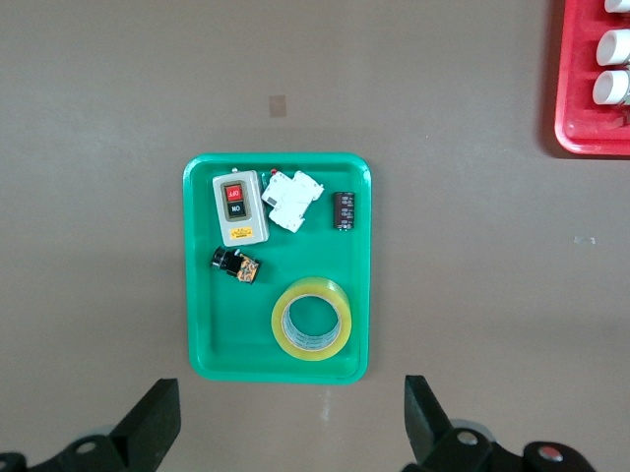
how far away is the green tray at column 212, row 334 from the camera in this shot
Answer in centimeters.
58.7cm
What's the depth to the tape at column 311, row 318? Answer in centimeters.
57.5cm
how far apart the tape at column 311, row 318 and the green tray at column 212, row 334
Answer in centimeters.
15.7cm
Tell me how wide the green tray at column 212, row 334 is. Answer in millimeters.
264mm
